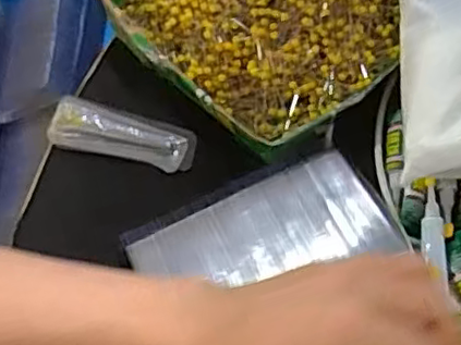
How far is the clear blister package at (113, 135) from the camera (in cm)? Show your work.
Edge pixels: (51, 119), (194, 153)
Physical size ≈ 10.7 cm
Size in pixels = √((194 - 51)² + (153 - 119)²) = 147 px
Focal length ≈ 680 px
Distance from the camera = focal length · physical size / size in pixels = 680 · 10.7 / 147 = 49.5 cm
